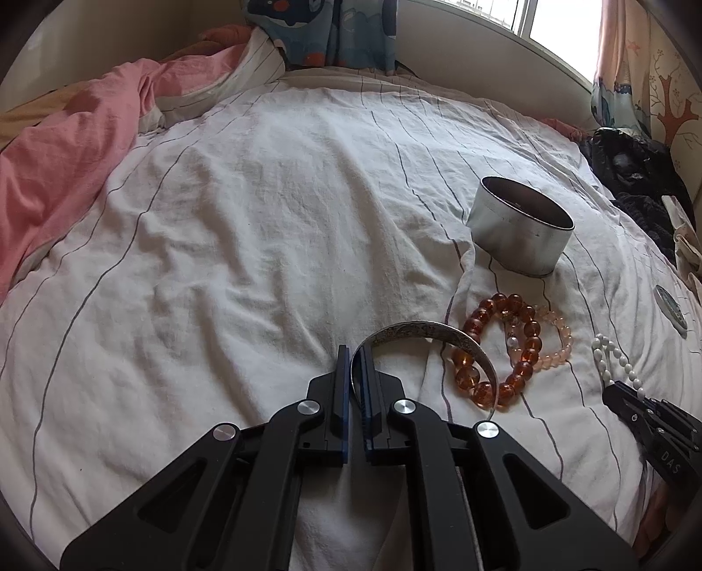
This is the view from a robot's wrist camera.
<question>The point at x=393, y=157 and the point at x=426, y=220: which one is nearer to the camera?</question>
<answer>point at x=426, y=220</answer>
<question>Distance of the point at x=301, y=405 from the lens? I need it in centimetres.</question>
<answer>7.9</answer>
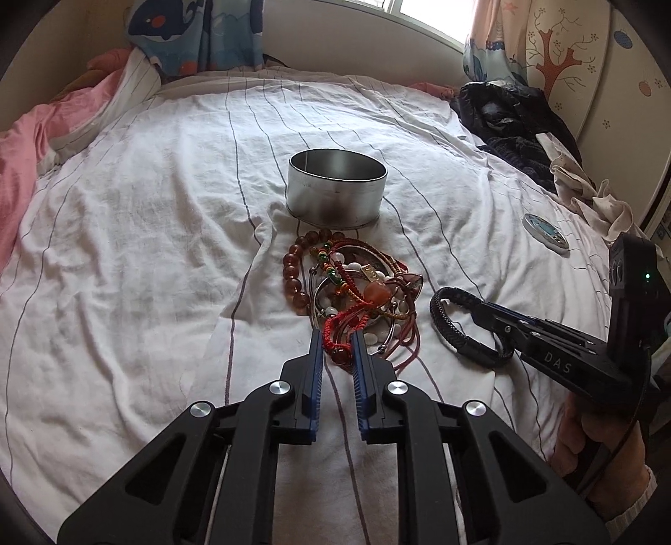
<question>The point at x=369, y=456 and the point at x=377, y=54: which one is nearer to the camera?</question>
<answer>point at x=369, y=456</answer>
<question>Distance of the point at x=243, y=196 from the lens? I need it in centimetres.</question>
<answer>23.2</answer>
